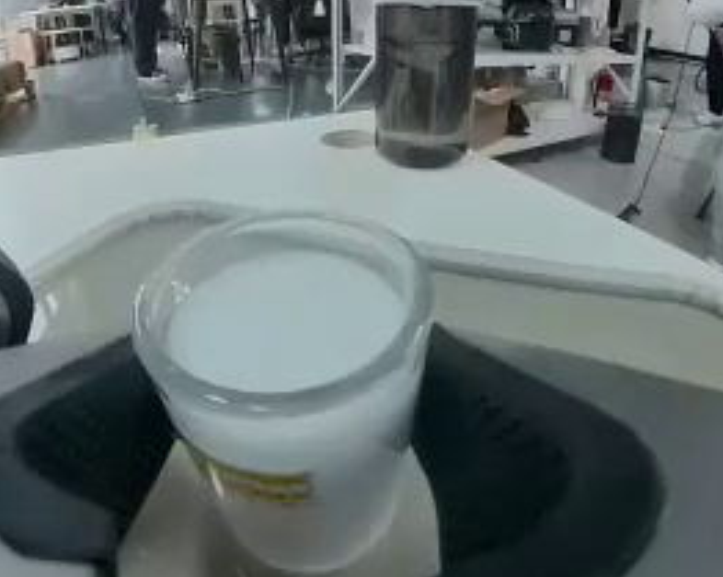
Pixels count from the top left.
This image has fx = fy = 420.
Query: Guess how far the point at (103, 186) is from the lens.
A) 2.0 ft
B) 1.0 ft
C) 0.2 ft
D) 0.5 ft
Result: B
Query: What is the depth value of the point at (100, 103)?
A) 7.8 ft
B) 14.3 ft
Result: A
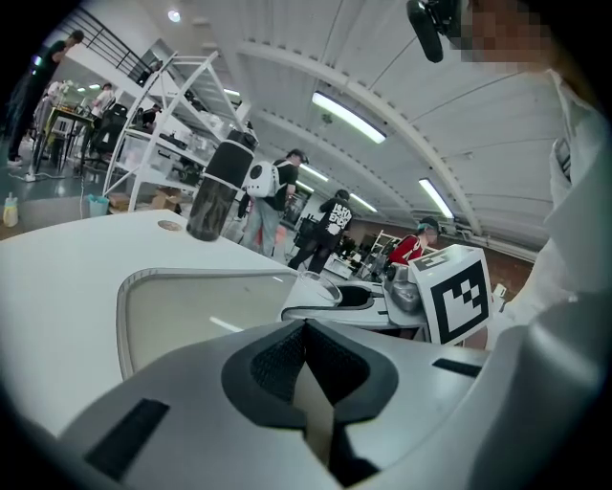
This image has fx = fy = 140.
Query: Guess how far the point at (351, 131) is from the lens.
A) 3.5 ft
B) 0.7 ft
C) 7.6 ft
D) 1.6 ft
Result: C
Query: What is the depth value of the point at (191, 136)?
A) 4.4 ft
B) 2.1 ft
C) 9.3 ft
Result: A
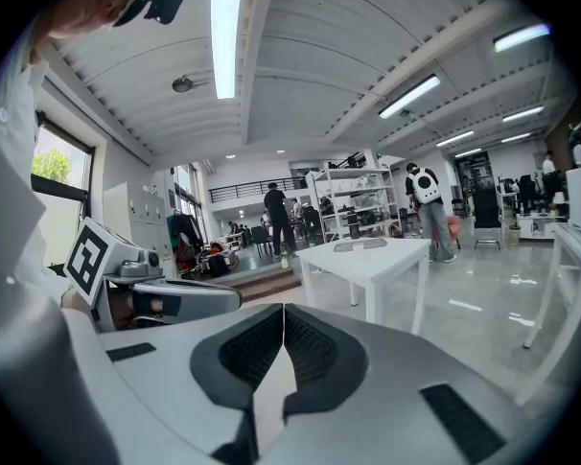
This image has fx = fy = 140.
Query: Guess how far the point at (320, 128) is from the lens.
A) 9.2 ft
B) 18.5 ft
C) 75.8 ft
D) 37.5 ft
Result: A
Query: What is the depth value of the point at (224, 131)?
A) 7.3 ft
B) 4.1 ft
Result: A
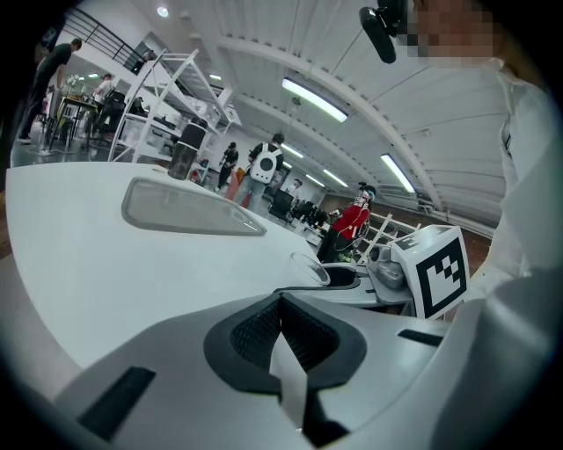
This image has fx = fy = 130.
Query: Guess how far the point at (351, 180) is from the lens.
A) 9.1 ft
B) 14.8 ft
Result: B
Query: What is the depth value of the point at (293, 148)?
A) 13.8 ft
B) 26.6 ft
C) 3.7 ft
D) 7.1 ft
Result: A
